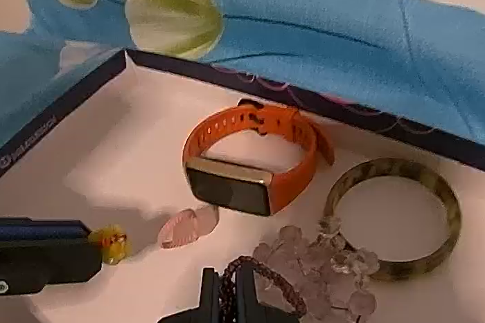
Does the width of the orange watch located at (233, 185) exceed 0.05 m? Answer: yes
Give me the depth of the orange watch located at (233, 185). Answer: 186 mm
